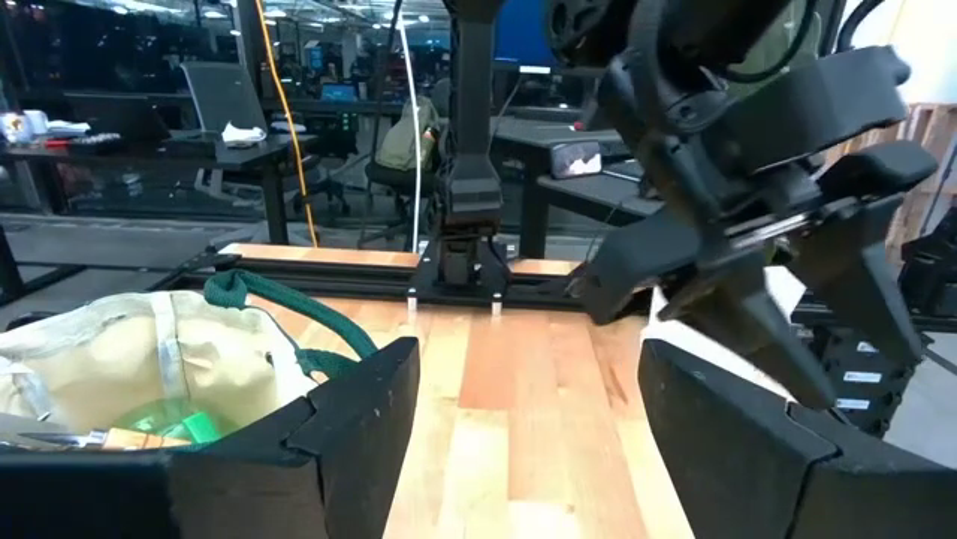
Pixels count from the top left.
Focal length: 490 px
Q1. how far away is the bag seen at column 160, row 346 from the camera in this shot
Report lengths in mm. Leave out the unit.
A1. 282

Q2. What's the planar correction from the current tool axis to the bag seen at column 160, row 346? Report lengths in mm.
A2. left: 200; down: 81

